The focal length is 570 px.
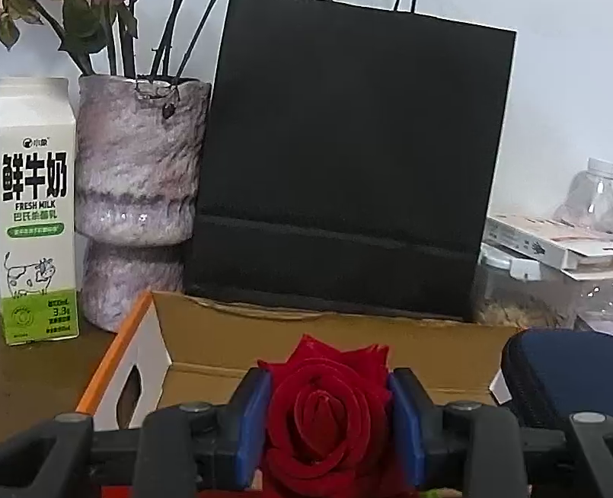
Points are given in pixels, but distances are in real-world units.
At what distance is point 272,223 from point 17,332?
0.253 meters

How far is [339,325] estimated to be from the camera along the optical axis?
46.6cm

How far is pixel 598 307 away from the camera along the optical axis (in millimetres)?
569

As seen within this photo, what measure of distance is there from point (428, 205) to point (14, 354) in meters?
0.387

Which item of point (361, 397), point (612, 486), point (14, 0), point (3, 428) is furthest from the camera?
point (14, 0)

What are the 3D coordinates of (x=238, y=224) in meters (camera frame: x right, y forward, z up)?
(-0.059, 0.492, 0.021)

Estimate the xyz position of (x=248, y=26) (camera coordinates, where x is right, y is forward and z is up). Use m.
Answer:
(-0.050, 0.453, 0.187)

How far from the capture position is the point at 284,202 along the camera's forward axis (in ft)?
1.604

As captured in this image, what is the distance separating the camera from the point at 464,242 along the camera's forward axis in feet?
1.603

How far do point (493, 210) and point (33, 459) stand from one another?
1.908ft

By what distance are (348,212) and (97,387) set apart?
0.266 meters

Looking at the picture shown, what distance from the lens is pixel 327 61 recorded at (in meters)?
0.459

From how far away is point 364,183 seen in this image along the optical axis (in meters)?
0.482

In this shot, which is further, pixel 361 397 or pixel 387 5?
pixel 387 5

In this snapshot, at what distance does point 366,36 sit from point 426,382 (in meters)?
0.302

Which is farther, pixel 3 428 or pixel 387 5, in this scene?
pixel 387 5

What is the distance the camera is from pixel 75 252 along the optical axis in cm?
47.6

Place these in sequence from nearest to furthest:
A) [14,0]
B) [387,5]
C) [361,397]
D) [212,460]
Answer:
[212,460] < [361,397] < [14,0] < [387,5]

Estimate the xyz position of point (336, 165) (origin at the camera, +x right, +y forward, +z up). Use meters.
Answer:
(0.026, 0.480, 0.071)

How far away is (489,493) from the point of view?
7.1cm

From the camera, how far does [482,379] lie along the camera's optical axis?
48.7 cm

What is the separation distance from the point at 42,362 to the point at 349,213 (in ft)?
0.977

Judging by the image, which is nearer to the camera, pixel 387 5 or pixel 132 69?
pixel 132 69
